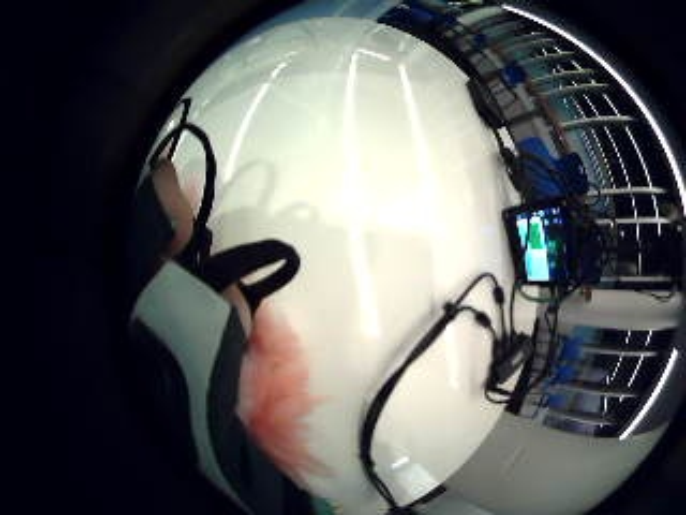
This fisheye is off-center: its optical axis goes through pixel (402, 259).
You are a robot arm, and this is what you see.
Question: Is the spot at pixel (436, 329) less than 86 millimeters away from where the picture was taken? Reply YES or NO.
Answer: NO.

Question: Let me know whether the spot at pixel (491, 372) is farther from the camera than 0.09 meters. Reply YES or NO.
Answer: YES.

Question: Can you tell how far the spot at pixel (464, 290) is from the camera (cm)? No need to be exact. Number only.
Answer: 17

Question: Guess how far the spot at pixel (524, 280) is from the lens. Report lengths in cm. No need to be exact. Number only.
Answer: 24

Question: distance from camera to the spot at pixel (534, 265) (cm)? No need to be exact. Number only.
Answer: 22

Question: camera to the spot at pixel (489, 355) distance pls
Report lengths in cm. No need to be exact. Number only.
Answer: 21

